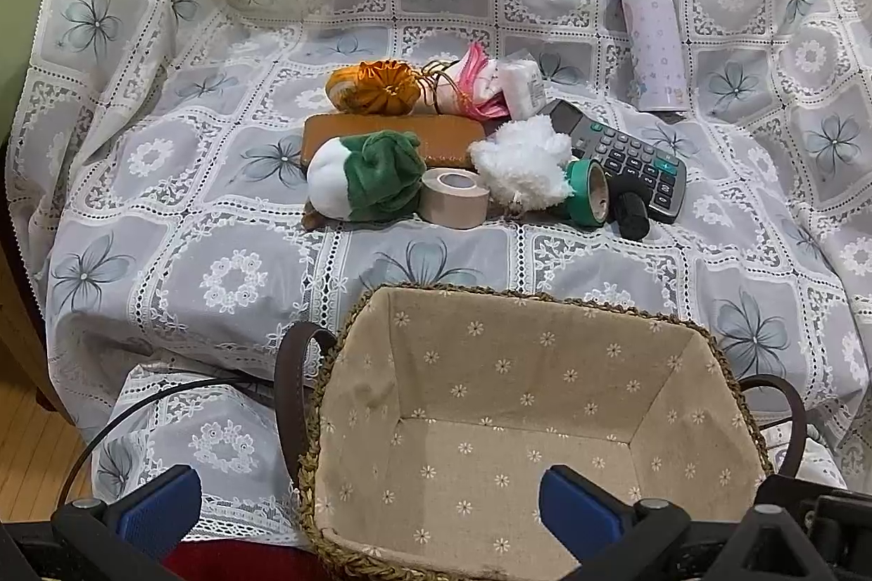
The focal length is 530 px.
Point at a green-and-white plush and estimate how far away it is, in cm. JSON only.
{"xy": [364, 174], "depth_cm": 31.9}
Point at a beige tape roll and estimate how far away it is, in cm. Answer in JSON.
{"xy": [453, 195], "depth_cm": 33.1}
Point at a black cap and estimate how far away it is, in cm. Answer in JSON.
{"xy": [628, 212], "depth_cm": 33.7}
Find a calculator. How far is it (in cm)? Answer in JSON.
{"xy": [623, 157], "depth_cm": 40.7}
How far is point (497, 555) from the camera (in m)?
0.281
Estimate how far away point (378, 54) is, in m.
0.567
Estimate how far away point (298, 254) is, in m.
0.334
